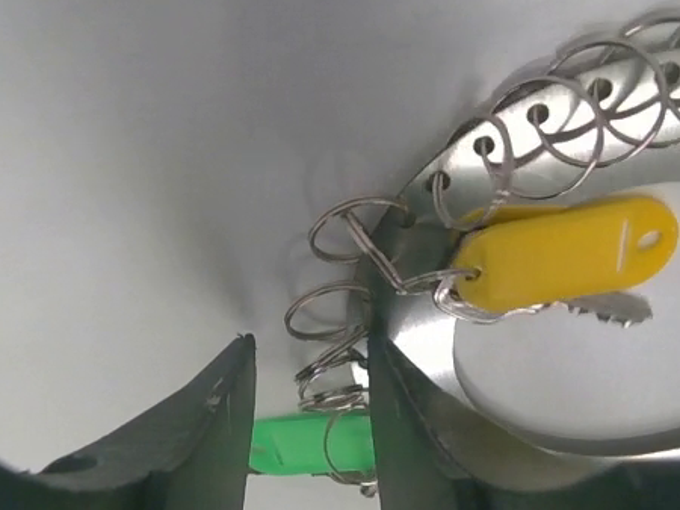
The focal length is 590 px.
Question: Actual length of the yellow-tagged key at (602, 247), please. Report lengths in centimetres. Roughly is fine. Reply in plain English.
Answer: Maybe 4 centimetres.

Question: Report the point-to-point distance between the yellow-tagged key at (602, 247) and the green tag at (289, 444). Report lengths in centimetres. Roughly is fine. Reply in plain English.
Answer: About 10 centimetres apart.

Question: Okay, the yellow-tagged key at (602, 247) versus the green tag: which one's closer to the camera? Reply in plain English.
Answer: The yellow-tagged key, it seems.

